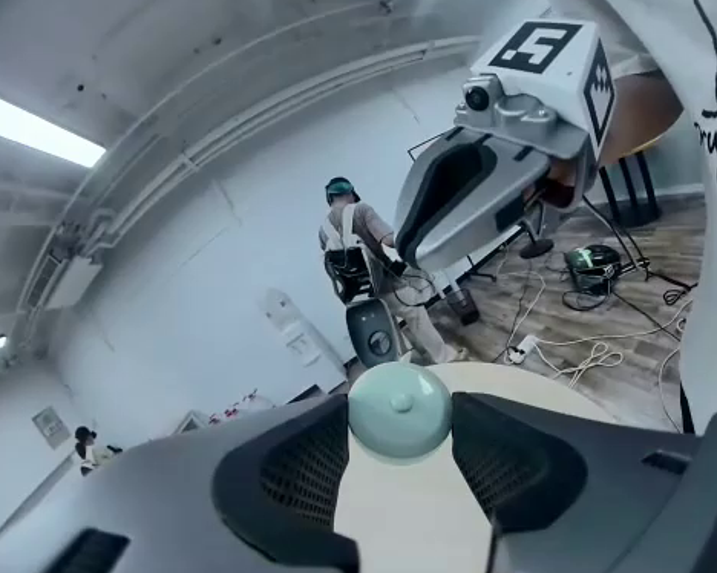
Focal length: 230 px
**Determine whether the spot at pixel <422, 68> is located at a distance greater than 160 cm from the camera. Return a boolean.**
True

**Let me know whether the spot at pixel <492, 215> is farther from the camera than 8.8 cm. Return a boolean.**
True

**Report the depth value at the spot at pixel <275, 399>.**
Approximately 276 cm.

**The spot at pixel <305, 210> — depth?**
Approximately 259 cm.

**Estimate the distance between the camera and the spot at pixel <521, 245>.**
Approximately 267 cm.

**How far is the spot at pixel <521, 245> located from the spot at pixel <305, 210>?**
Approximately 285 cm.

